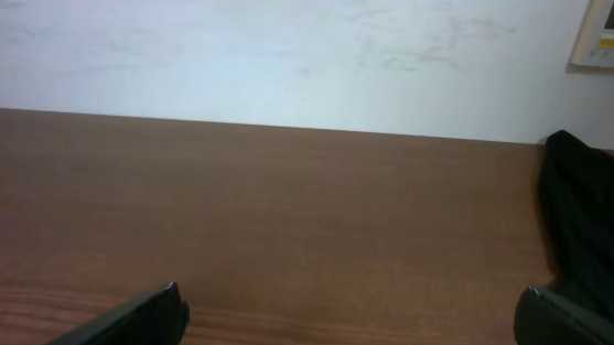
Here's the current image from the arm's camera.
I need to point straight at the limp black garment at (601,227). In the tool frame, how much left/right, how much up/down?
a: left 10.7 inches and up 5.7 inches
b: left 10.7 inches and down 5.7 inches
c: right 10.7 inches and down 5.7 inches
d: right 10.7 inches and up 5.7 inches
c: right 10.7 inches and down 5.7 inches
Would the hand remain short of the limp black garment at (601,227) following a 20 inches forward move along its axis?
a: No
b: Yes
a: No
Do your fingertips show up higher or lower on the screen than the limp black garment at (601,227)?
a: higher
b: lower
b: lower
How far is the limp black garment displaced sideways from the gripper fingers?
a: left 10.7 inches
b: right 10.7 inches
b: right 10.7 inches
